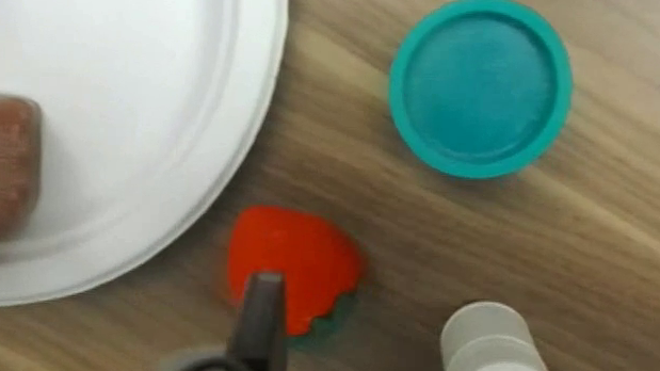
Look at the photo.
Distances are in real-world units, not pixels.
<question>What is the Euclidean distance between pixel x=230, y=36 and pixel x=379, y=105? Round it.</question>
<answer>2 inches</answer>
<question>How far off is pixel x=61, y=310 from whoever took this picture? Round it.</question>
<answer>12 inches</answer>
<question>need distance pixel x=325, y=55 to pixel x=608, y=256
Round it.</question>
<answer>5 inches</answer>
<question>Looking at this photo, what's the depth of pixel x=532, y=218? Round it.</question>
<answer>11 inches</answer>
<question>Measure pixel x=606, y=352 to pixel x=532, y=218, straight line. Round it.</question>
<answer>2 inches</answer>
<question>Range to pixel x=325, y=55? Round it.</question>
<answer>11 inches</answer>
<question>How far is pixel x=379, y=105 from me, looking through this camera? Round it.</question>
<answer>11 inches</answer>
